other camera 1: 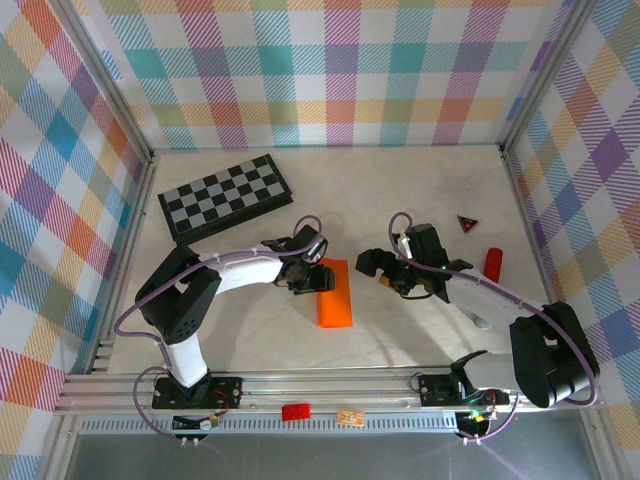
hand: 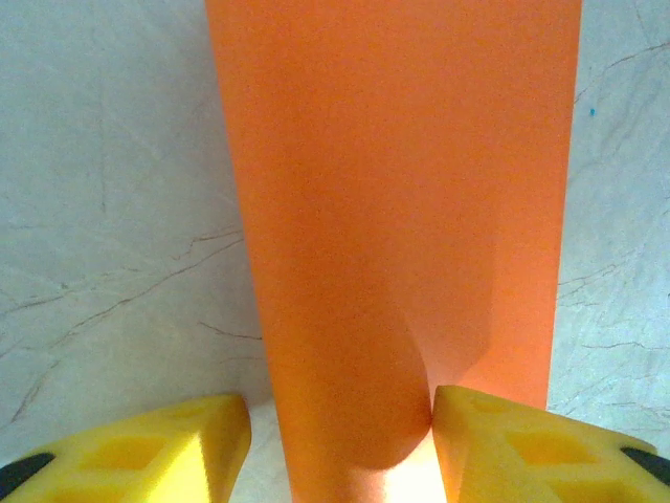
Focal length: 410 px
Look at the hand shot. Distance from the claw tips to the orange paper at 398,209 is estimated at 47mm.
